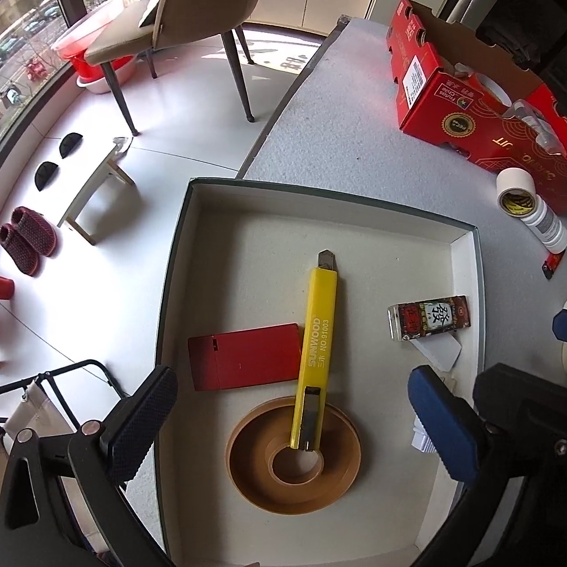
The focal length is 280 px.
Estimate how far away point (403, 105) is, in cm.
21.9
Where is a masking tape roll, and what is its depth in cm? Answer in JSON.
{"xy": [515, 182], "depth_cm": 19.5}
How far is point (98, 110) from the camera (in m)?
0.802
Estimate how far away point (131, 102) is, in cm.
83.0
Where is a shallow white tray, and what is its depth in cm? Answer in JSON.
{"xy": [248, 243], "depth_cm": 18.4}
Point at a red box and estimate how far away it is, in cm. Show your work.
Pixel: (263, 355)
Endpoints: (242, 330), (250, 385)
Size in the image = sqrt((250 - 242)**2 + (385 - 330)**2) = 56 px
Physical size ~ 3.3 cm
Depth = focal length * physical size / size in the image = 280 * 3.3 / 56 = 16.5 cm
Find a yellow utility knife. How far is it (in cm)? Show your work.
Pixel: (322, 280)
Endpoints: (302, 348), (330, 352)
Size in the image = sqrt((330 - 302)**2 + (352 - 348)**2) = 28 px
Physical size ~ 1.7 cm
Depth = focal length * physical size / size in the image = 280 * 1.7 / 28 = 17.0 cm
